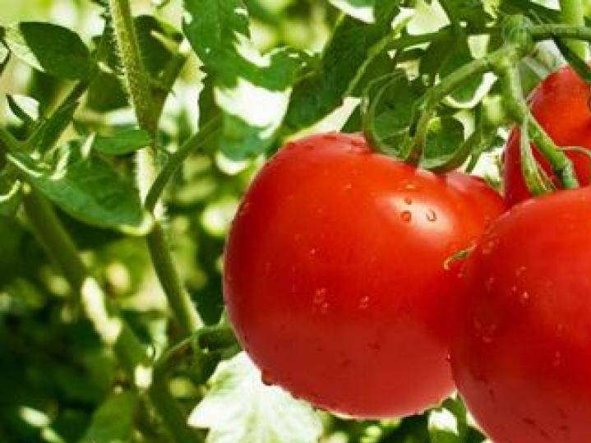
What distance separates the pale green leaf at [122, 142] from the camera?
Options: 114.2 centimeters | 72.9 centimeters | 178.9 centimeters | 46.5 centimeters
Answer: 72.9 centimeters
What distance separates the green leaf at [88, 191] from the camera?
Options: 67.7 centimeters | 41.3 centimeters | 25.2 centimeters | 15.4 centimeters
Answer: 67.7 centimeters
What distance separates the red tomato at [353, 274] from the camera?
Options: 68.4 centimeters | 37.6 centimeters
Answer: 68.4 centimeters
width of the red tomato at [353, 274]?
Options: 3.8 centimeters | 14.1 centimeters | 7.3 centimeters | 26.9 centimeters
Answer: 7.3 centimeters
